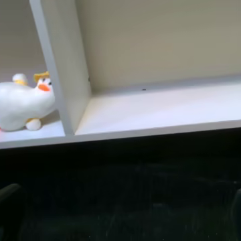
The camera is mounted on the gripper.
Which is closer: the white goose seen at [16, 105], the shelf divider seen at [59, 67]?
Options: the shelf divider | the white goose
the shelf divider
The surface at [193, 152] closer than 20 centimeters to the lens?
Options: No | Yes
No
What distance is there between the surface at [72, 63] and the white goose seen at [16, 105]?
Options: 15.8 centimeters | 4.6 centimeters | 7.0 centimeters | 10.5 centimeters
10.5 centimeters
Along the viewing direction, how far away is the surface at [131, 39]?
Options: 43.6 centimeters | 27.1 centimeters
43.6 centimeters
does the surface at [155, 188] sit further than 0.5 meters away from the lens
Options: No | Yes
No
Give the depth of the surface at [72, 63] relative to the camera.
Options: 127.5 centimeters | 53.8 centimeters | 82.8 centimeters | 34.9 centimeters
34.9 centimeters
